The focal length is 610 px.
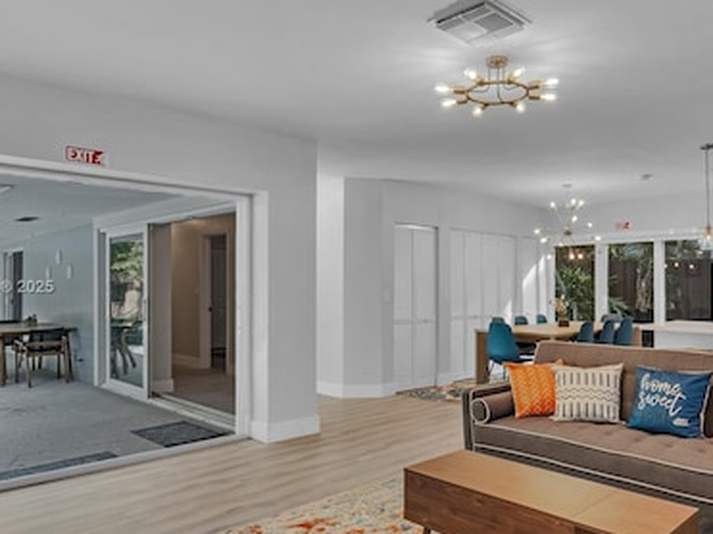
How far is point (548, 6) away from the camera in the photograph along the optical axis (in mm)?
2844

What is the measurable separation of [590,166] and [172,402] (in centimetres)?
522

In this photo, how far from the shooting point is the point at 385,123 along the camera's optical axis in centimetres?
494

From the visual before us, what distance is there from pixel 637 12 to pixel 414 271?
5108mm

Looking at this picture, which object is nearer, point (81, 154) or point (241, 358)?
point (81, 154)

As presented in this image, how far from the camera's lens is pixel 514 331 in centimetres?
656

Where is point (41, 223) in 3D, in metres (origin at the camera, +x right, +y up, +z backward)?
(-3.94, 0.53, -8.26)

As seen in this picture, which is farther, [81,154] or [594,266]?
[594,266]

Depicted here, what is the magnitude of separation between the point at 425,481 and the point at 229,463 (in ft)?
7.52

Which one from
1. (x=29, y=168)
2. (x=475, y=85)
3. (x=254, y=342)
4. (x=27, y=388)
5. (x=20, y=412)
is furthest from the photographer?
(x=27, y=388)

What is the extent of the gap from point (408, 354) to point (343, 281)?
1.28 metres

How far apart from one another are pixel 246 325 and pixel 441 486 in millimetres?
3078

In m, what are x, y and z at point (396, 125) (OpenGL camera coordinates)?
(0.34, 1.14, -4.99)

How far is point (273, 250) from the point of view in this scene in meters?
5.22

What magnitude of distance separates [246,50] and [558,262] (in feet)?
23.8

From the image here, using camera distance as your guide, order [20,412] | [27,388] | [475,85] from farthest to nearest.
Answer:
[27,388] → [20,412] → [475,85]

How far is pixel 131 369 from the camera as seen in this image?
7404mm

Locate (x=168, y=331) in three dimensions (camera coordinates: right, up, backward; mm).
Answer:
(-2205, -777, -7555)

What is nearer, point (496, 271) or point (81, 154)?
point (81, 154)

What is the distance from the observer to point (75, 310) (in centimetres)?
840

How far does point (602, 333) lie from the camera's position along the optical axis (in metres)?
6.36

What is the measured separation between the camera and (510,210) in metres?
9.01

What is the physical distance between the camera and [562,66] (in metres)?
3.58
